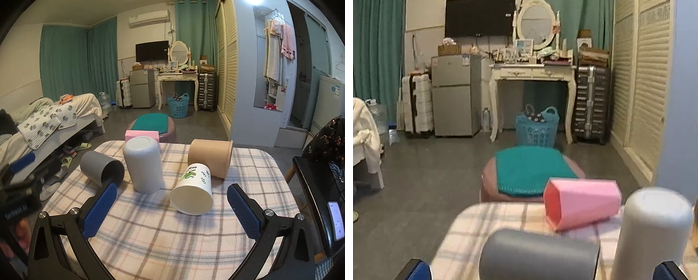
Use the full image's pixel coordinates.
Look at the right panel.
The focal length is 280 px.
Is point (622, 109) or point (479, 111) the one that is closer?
point (622, 109)

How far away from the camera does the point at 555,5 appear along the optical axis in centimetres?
256.7

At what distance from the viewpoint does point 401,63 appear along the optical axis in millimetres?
2975

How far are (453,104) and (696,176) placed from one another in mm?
2149

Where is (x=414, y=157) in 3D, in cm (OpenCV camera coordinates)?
(-92.8, 12.1, 218.8)

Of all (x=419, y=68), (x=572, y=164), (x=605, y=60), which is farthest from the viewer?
(x=419, y=68)

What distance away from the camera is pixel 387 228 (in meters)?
1.191

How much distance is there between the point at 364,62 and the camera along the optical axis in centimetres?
303.4

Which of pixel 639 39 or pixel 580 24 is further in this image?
pixel 580 24

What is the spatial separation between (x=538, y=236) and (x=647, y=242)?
0.097 m

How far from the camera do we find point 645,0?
1654 millimetres

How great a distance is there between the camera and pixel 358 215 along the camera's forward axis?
1.278 metres

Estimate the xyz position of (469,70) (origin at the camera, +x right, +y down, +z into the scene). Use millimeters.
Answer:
(-521, -662, 2520)

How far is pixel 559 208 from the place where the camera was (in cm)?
33.7

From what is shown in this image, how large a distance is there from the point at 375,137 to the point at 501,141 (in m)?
1.288

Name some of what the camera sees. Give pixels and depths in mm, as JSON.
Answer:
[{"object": "dark grey cup", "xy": [538, 277], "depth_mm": 203}, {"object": "pink cup", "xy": [581, 202], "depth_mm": 342}]

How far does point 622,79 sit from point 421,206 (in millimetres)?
1851

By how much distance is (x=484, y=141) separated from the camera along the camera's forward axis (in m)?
2.563
